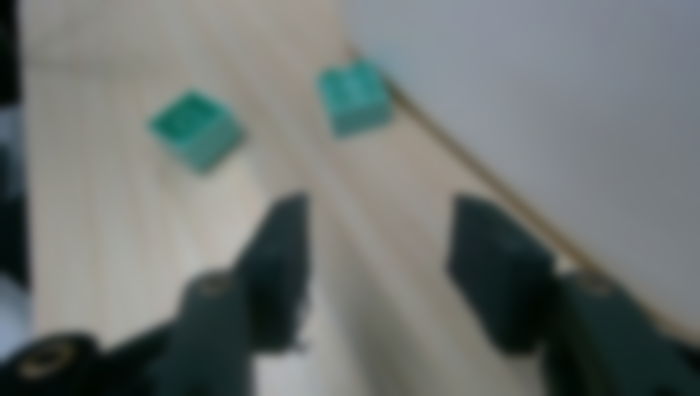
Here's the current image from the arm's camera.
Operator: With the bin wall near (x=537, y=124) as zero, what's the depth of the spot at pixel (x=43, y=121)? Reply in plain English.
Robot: The gap is 10.7 centimeters.
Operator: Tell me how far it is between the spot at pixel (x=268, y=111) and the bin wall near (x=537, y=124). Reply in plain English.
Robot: Somewhere around 14.5 centimeters.
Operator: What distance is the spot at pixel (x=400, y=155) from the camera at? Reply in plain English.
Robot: Approximately 18.1 centimeters.
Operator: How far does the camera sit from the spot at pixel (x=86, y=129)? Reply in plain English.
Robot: Estimated at 21.7 centimeters.
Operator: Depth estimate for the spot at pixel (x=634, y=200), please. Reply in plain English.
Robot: I'd say 10.3 centimeters.
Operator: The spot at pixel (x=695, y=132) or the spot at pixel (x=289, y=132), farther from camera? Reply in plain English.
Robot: The spot at pixel (x=289, y=132) is farther.
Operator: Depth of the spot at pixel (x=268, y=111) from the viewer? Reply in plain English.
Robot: The depth is 21.0 centimeters.
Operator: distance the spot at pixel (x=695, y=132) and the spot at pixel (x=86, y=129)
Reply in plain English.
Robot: Somewhere around 27.6 centimeters.
